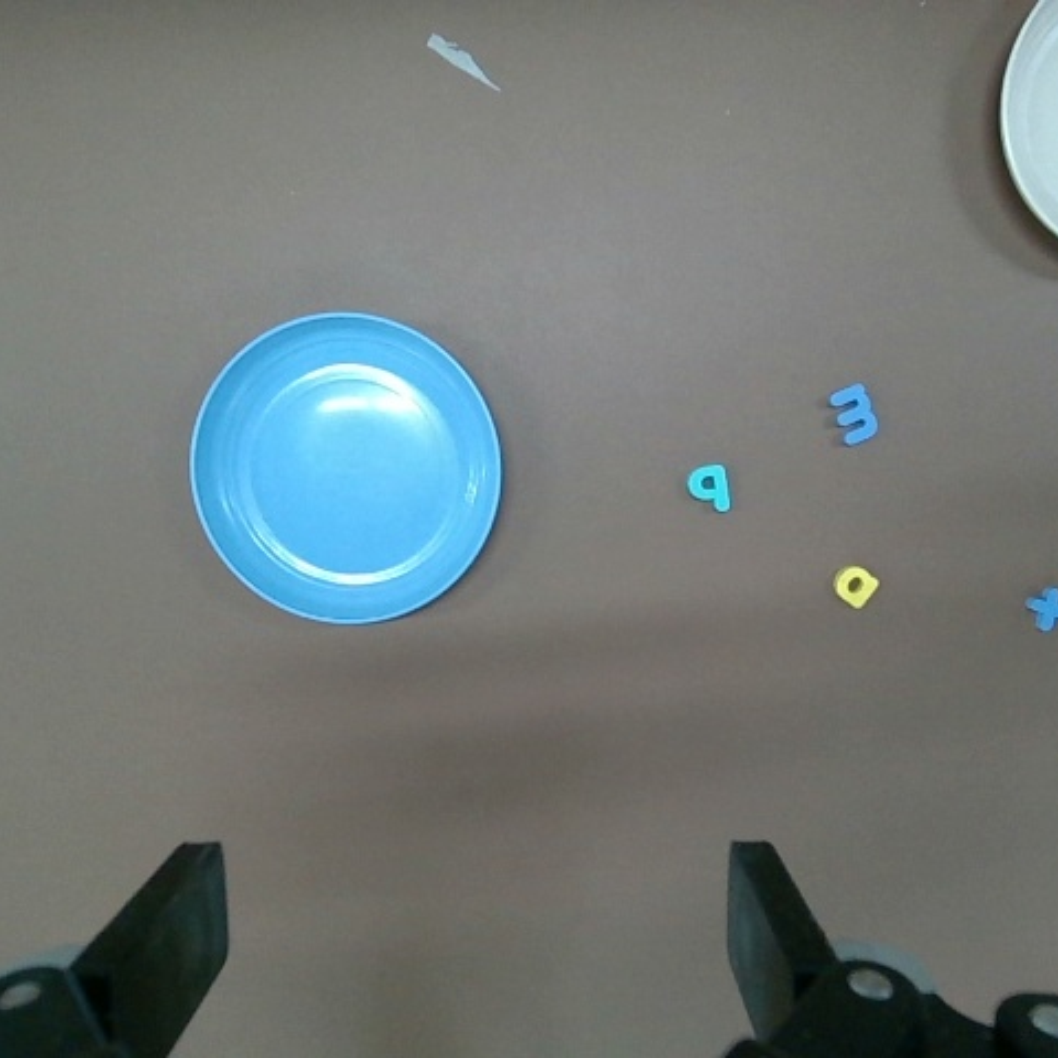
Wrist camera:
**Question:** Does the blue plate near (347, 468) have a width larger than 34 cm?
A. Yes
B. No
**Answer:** B

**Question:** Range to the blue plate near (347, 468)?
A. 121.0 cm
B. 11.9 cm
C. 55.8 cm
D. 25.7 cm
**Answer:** C

